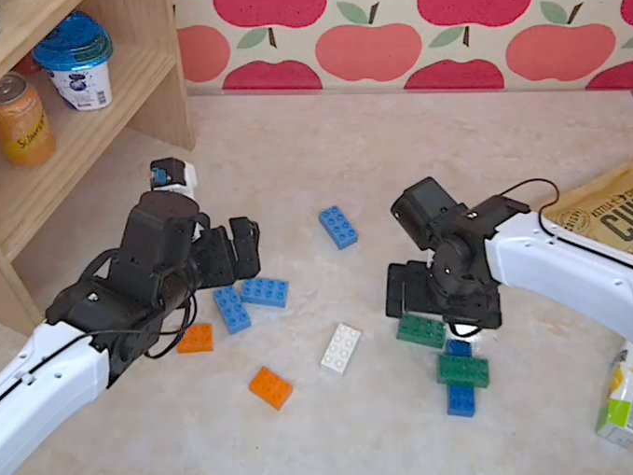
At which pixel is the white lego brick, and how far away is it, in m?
(338, 356), 0.904 m
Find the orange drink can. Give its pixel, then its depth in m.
(20, 123), 0.799 m
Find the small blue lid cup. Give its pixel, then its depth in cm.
(75, 52), 85.1 cm
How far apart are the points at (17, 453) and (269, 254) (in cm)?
56.7
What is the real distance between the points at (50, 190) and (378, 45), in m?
0.62
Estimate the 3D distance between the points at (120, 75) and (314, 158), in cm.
35.9
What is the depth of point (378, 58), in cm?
121.6
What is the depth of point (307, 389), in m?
0.90
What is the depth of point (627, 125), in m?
1.19
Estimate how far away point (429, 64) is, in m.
1.24
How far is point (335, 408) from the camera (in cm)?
88.8
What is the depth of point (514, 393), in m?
0.90
